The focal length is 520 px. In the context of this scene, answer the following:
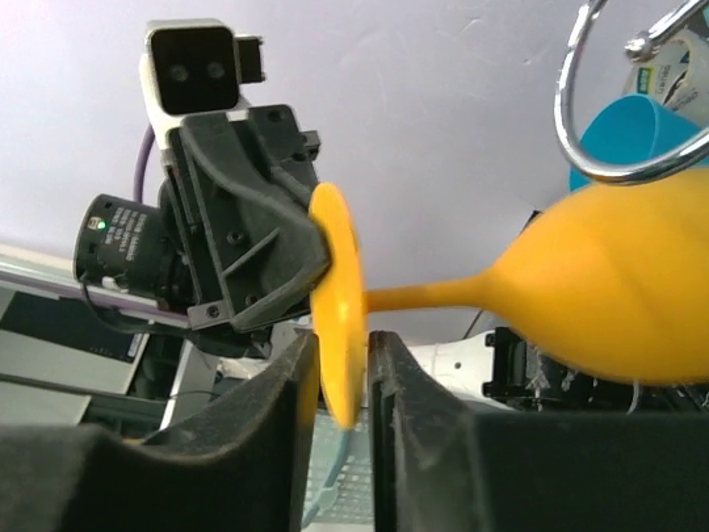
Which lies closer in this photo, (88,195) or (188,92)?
(188,92)

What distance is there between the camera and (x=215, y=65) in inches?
10.33

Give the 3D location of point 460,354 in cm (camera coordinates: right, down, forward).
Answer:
(9.9, 8.2, 47.8)

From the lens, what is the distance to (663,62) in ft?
1.693

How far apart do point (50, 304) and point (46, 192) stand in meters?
0.215

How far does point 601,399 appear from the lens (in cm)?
43.6

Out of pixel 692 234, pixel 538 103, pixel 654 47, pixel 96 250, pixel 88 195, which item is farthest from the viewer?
pixel 88 195

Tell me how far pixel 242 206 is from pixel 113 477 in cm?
19.6

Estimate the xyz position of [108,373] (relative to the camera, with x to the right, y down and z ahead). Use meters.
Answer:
(-1.494, 0.654, 3.151)

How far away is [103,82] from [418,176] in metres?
0.392

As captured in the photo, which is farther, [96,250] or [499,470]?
[96,250]

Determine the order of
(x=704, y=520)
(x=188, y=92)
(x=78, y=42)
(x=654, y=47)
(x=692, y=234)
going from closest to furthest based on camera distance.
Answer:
(x=704, y=520) < (x=654, y=47) < (x=692, y=234) < (x=188, y=92) < (x=78, y=42)

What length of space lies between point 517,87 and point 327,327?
0.558m

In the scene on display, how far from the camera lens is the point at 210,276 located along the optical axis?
0.798 ft

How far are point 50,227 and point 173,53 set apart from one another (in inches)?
21.82

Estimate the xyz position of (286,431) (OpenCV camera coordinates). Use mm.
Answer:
(-14, 34, 107)

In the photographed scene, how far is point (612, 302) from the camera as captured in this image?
0.152m

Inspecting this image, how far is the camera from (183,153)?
0.789 ft

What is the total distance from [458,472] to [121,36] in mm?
653

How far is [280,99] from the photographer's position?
2.039ft

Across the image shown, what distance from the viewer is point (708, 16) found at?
0.177 m

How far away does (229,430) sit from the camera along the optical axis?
0.075m

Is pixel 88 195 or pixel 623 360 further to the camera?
pixel 88 195
